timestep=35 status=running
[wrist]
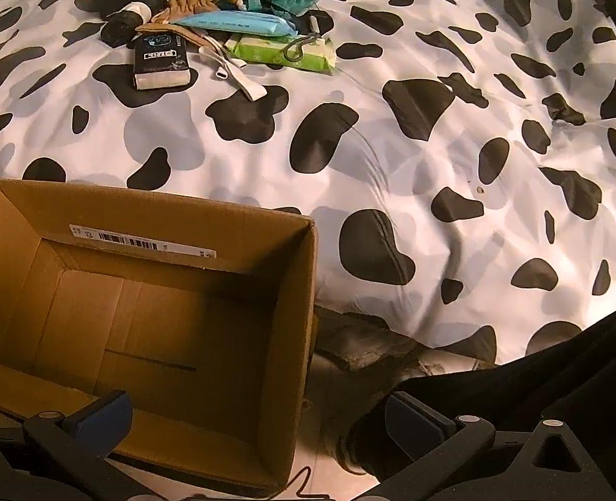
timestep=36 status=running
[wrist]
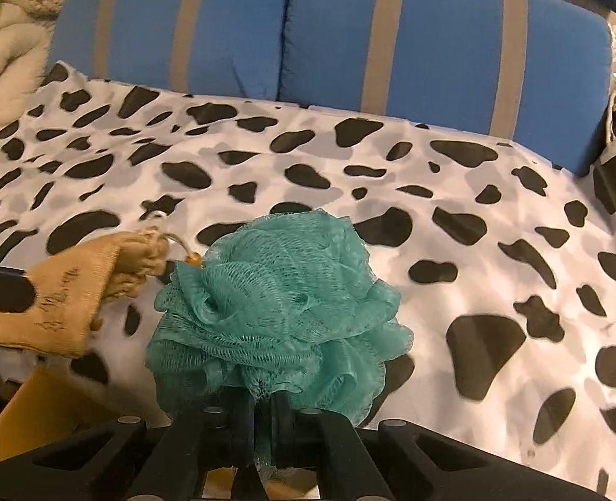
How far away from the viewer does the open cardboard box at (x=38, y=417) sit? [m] It's roughly 0.258 meters from the lens.
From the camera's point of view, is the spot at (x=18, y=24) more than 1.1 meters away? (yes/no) no
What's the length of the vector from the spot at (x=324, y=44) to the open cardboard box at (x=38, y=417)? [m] It's about 0.687 meters.
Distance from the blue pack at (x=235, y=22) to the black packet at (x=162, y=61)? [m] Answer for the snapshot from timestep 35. Just about 0.086 meters.
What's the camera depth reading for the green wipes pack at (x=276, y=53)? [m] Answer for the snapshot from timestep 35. It's about 0.352 meters away.
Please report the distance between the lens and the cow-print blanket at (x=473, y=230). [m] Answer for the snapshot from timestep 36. Its depth is about 0.435 meters.
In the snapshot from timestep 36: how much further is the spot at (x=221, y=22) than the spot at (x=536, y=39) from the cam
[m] The spot at (x=221, y=22) sits 0.167 meters further back.
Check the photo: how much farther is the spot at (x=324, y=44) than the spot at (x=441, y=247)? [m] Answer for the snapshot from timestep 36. 0.219 meters, approximately.
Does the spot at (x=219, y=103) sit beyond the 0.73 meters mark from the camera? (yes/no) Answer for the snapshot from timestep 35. no
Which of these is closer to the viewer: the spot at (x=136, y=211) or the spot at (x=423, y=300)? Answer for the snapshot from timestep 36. The spot at (x=423, y=300) is closer.
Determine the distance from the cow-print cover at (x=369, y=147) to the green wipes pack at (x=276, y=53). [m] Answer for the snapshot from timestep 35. Looks like 0.139 meters.
